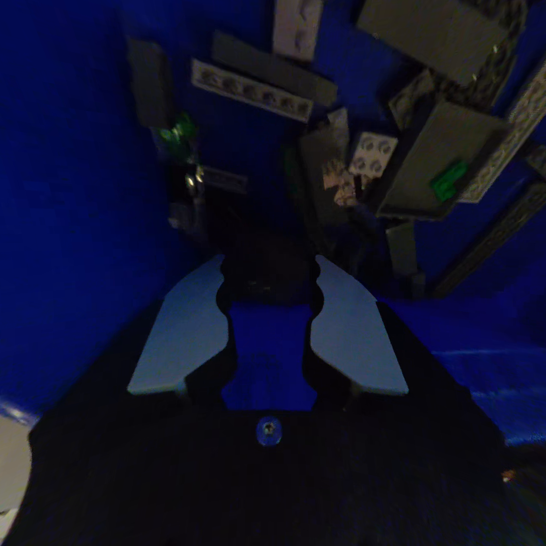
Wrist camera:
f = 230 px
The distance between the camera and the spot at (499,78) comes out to 9.4 centimeters.
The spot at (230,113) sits 10.1 centimeters from the camera.
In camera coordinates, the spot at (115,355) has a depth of 6.9 centimeters.
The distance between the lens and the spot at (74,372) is 7.3 centimeters.
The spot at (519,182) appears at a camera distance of 13.1 centimeters.
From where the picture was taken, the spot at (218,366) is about 6.9 centimeters away.
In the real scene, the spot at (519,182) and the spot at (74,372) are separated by 22.9 centimeters, point to point.
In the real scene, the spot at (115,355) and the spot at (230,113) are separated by 10.5 centimeters, point to point.
